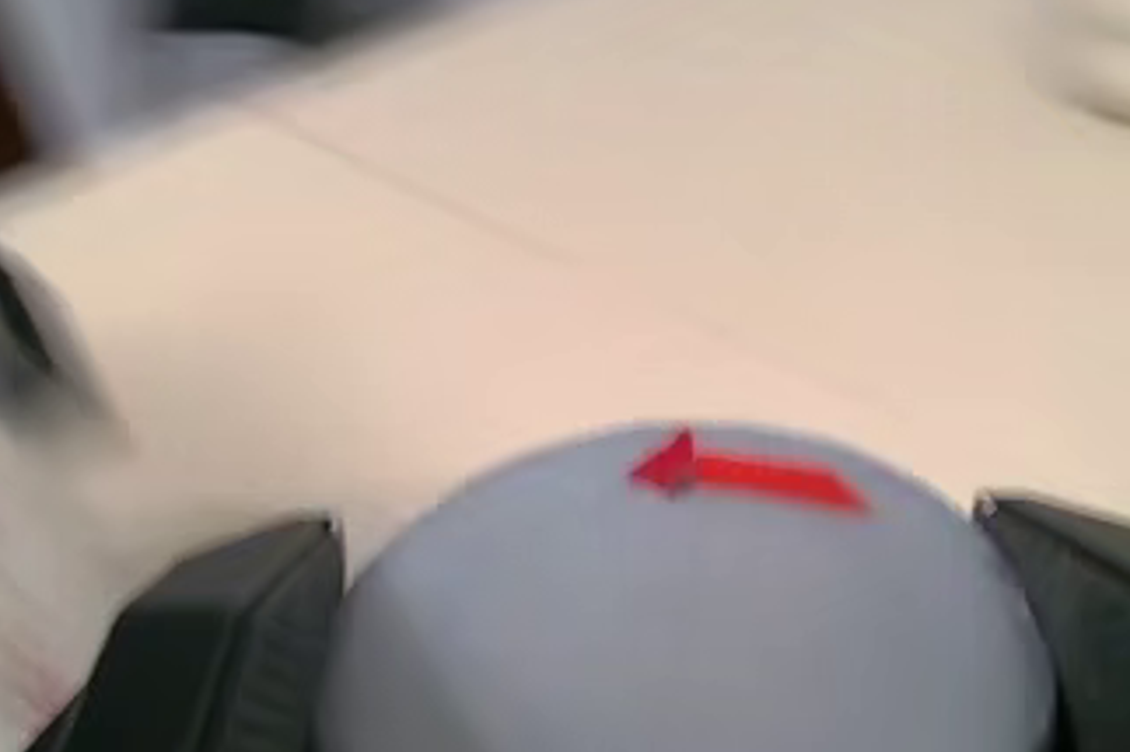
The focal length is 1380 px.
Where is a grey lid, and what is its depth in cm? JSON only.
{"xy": [680, 708], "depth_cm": 8.4}
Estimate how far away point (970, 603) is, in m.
0.090
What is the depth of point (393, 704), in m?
0.087
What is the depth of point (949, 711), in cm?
8.3
